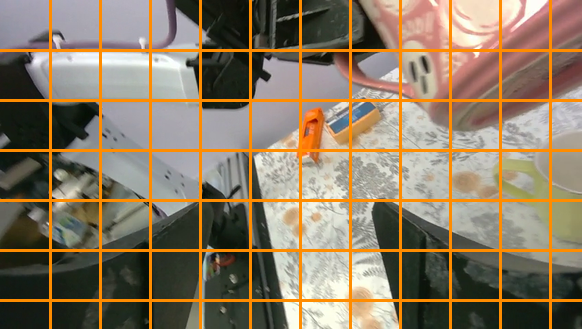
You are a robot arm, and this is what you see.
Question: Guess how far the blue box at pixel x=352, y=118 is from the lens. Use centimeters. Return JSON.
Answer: {"answer_cm": 62.9}

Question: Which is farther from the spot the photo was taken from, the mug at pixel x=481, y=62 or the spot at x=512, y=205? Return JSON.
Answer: {"answer": "spot at x=512, y=205"}

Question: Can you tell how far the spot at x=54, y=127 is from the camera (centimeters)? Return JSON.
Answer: {"answer_cm": 34.8}

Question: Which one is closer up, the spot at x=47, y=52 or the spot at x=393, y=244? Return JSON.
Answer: {"answer": "spot at x=393, y=244"}

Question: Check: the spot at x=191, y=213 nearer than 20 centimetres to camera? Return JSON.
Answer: {"answer": true}

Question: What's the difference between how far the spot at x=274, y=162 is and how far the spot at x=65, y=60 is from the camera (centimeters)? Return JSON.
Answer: {"answer_cm": 41.1}

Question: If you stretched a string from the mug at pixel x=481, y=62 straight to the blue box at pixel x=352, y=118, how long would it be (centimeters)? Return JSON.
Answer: {"answer_cm": 55.4}

